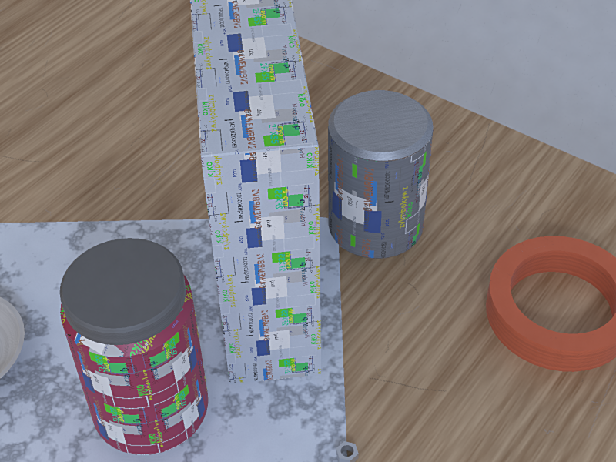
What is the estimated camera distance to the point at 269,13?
2.077 feet

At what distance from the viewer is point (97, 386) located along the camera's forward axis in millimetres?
614

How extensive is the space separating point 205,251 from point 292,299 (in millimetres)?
162

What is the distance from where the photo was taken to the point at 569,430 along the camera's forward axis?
678mm

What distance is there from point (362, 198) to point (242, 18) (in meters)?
0.167

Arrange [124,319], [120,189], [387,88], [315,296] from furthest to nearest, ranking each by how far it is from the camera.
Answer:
[387,88] > [120,189] > [315,296] > [124,319]

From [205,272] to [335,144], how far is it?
0.145 m

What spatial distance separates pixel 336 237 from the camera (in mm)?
783

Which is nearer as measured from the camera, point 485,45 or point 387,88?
point 387,88

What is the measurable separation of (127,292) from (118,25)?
47.0 centimetres

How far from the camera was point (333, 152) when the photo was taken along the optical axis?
723mm

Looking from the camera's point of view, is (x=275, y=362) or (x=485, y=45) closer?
(x=275, y=362)

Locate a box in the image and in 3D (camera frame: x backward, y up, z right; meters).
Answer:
[259,185], at (-0.569, 0.025, -0.027)

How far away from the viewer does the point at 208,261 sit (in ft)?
2.566

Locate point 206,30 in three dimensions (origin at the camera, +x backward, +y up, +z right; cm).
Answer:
(-62.3, 12.2, -6.1)

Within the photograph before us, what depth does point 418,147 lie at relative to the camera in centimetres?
70.7

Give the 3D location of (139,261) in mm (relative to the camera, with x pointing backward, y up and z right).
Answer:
(-605, -18, -99)

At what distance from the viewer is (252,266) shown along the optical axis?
24.30 inches
